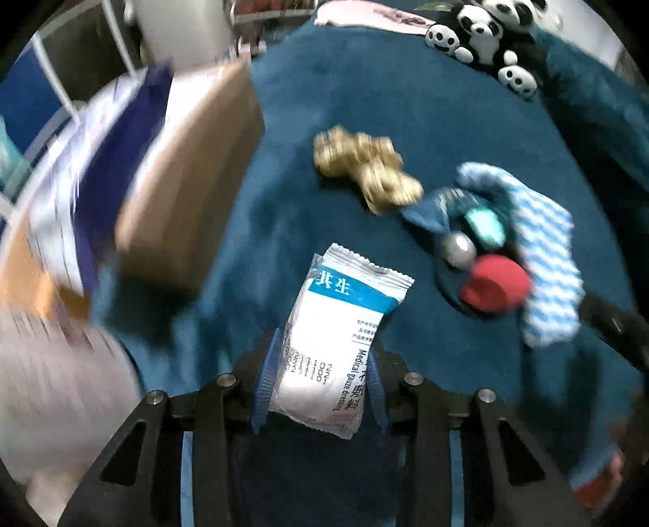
Which is farther out, the white gauze packet at [338, 345] or the red ball at [494, 283]?
The red ball is the farther one.
Which is further into the scene, the brown cardboard box at [190, 190] or the silver bead at [458, 247]?
The silver bead, I'd say.
is the teal blanket at [405, 101] further away than 100 mm from cam
yes
What's the distance to the spot at pixel [525, 333] from the camera position in mm?
144 mm, roughly.
Looking at this photo, what's the depth of the spot at pixel [127, 211] in mm?
89 mm from the camera.
For the log: distance between the brown cardboard box at [190, 190] and the teal blanket at [405, 101] in mm?
roughly 274 mm
Where along the depth axis is the spot at pixel [333, 348], counting from the camera in mm?
I'd estimate 94 mm.
